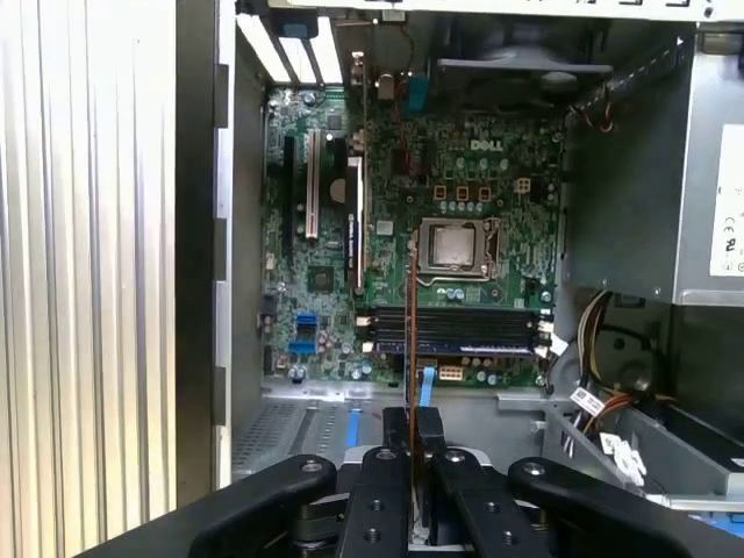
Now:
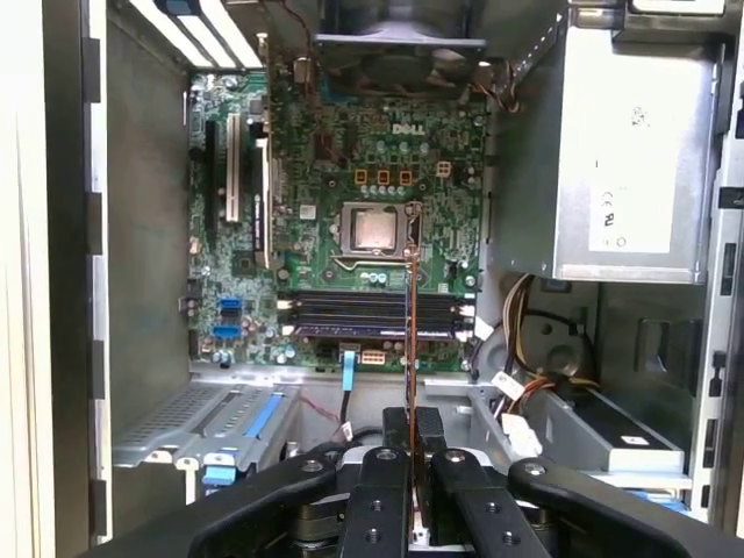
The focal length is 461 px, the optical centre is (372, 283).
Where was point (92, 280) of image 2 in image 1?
[216, 306]
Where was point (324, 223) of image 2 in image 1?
[401, 239]
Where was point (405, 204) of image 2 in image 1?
[483, 220]
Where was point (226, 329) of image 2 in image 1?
[301, 345]
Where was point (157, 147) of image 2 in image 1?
[244, 164]
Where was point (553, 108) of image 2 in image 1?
[671, 133]
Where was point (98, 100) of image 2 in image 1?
[225, 126]
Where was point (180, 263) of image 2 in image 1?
[256, 279]
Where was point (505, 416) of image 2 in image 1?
[601, 436]
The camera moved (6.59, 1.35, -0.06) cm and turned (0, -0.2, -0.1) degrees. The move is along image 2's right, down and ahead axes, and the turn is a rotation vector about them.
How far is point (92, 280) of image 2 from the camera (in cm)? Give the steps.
Same point in image 1: (216, 306)
Lens distortion: small
With the camera's turn undone = (216, 306) rotated by (0, 0.2, 0.1) degrees = (218, 306)
Parallax in x = 218 - 92 = 126 px
Pixels from centre = 218 - 372 = -154 px
Depth = (focal length * move right - pixels from centre * move ahead) / parallax = (461 * 6.59 - (-154) * (-0.06)) / 126 = (3037.99 - 9.24) / 126 = 3028.75 / 126 = 24.0 cm
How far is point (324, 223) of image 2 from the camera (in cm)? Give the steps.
Same point in image 1: (401, 239)
Lens distortion: small
With the camera's turn undone = (401, 239) rotated by (0, 0.2, 0.1) degrees = (403, 239)
Parallax in x = 403 - 324 = 79 px
Pixels from centre = 403 - 372 = 31 px
Depth = (focal length * move right - pixels from centre * move ahead) / parallax = (461 * 6.59 - 31 * (-0.06)) / 79 = (3037.99 - (-1.86)) / 79 = 3039.85 / 79 = 38.5 cm
